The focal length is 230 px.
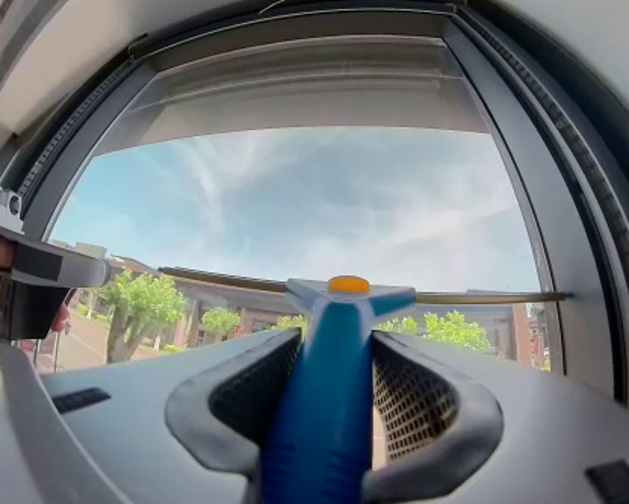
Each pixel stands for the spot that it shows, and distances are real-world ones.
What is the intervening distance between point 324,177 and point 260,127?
0.688 feet

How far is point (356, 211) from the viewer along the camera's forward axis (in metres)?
0.33

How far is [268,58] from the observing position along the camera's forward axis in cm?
43.8

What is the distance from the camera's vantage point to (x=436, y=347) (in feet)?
0.26

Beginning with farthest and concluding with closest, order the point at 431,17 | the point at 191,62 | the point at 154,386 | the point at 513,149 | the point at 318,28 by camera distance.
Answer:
1. the point at 191,62
2. the point at 318,28
3. the point at 431,17
4. the point at 513,149
5. the point at 154,386

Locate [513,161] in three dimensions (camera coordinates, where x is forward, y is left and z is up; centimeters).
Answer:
(18.5, -22.1, 9.5)

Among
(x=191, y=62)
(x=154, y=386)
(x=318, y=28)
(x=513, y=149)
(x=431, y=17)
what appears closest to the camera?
(x=154, y=386)

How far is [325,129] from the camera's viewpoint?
15.67 inches

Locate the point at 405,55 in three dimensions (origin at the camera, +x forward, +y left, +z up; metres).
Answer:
(0.373, -0.201, 0.440)

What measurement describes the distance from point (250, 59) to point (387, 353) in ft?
2.17

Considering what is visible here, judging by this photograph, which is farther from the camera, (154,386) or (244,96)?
(244,96)

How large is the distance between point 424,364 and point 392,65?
1.926 feet

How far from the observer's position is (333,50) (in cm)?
40.2

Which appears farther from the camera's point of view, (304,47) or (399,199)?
(304,47)

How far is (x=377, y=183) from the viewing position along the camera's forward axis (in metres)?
0.34

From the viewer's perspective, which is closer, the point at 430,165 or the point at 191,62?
the point at 430,165

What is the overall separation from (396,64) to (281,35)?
0.909 feet

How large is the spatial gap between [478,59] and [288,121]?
0.37m

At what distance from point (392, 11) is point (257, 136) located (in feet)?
1.26

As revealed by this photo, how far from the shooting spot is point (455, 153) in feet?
1.02

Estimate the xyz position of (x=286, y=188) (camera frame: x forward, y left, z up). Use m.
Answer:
(0.378, 0.049, 0.108)

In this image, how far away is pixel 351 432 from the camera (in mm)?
68

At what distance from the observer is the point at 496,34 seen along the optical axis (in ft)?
0.54
